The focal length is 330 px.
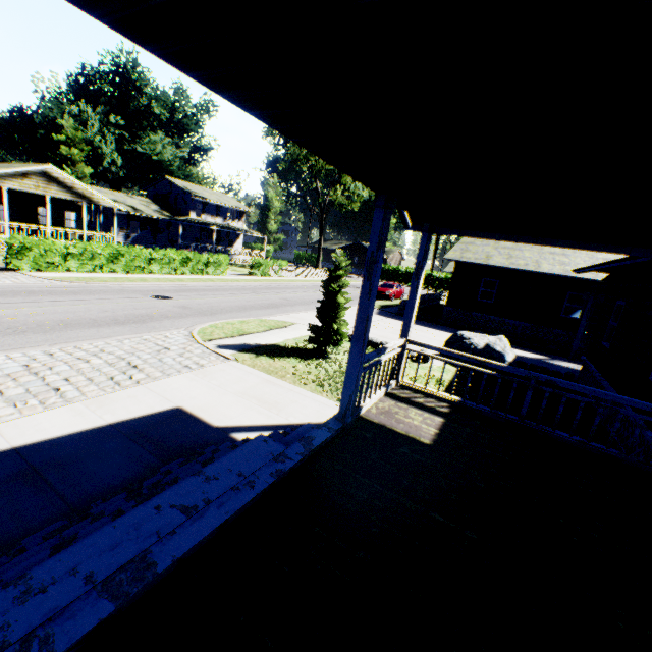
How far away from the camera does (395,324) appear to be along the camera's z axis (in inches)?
783

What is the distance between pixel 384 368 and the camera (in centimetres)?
639

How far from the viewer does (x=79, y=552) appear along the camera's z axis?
253 centimetres

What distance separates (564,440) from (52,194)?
34.7m

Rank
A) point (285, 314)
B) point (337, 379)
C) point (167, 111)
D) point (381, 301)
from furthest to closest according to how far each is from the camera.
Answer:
point (167, 111), point (381, 301), point (285, 314), point (337, 379)

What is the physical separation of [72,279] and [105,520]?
18873 millimetres

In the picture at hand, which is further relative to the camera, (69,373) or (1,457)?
(69,373)

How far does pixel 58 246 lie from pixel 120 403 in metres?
17.4

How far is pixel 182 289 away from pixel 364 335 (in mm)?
18133

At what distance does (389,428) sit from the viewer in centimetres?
535

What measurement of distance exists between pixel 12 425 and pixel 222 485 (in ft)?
15.4

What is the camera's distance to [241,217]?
172ft

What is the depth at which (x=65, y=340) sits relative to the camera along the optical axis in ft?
30.6

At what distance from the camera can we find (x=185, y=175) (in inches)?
2292

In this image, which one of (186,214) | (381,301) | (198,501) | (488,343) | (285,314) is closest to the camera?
(198,501)

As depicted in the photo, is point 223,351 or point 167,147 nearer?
point 223,351

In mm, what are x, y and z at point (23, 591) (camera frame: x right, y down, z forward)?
(-2056, 1806, 2219)

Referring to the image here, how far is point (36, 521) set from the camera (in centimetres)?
390

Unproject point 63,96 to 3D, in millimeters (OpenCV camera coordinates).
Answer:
(-44962, -39374, 55875)

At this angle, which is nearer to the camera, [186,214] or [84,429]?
[84,429]

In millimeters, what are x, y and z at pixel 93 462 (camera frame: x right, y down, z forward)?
(-3554, 2076, 4977)

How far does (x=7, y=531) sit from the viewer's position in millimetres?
3729

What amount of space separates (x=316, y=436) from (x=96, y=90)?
72830 mm
